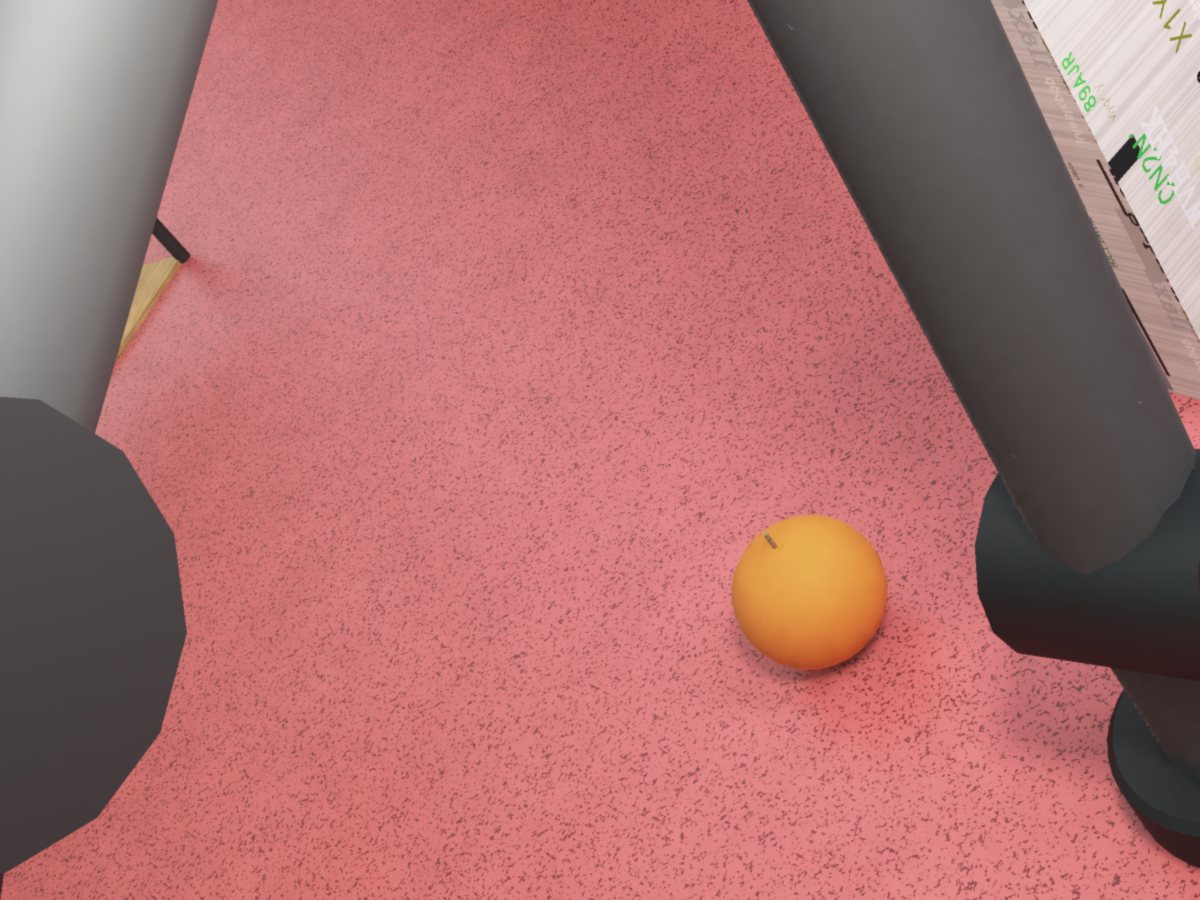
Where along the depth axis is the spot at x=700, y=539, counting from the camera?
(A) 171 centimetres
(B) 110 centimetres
B
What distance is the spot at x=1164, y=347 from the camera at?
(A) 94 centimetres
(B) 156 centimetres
A
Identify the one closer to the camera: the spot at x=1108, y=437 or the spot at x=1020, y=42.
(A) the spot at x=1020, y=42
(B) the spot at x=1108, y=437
B
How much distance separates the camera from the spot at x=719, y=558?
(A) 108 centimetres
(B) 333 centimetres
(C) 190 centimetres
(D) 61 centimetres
A
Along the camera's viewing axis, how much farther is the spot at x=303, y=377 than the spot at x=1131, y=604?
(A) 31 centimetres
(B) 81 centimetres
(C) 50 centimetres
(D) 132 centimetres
B
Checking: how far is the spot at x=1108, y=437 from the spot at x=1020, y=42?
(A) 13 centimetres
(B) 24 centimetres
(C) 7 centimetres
B
